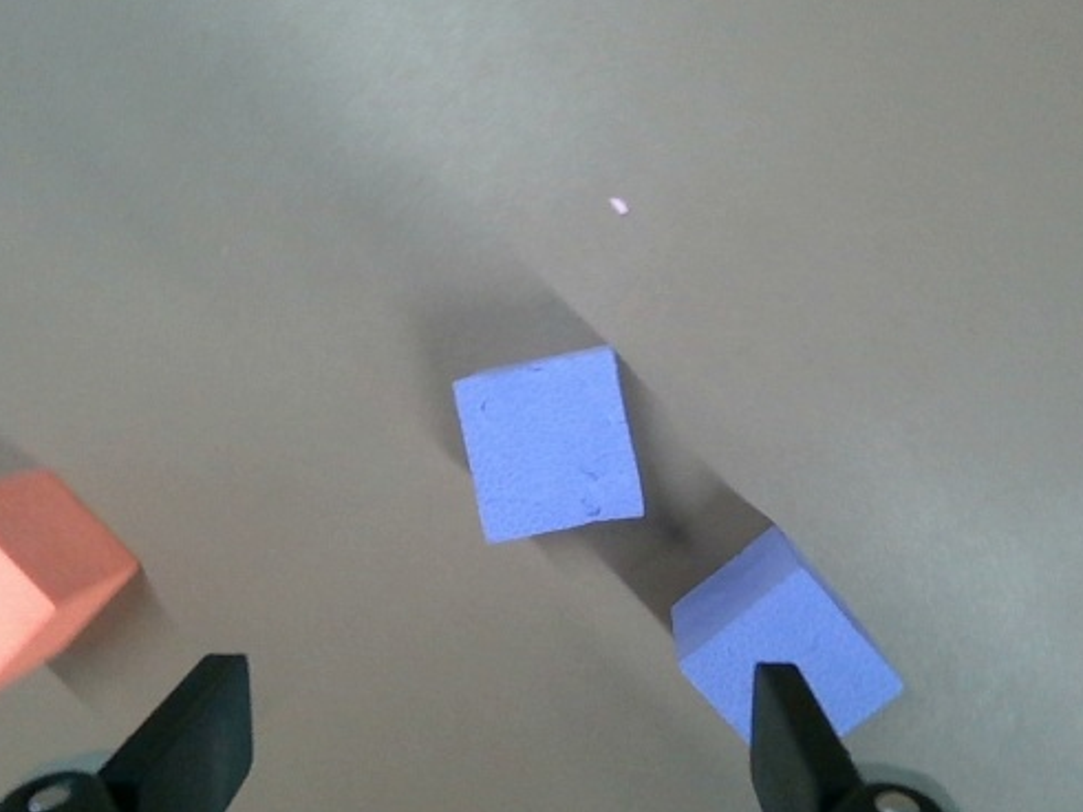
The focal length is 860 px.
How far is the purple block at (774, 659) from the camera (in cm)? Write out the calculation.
Physical size ≈ 6.0 cm
Endpoints: (715, 710), (840, 605)
Size in pixels = √((840 - 715)² + (710 - 605)²) = 163 px
Depth = focal length · physical size / size in pixels = 860 · 6.0 / 163 = 31.7 cm
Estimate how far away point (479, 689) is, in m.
0.381
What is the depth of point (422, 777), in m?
0.387
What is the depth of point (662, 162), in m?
0.355
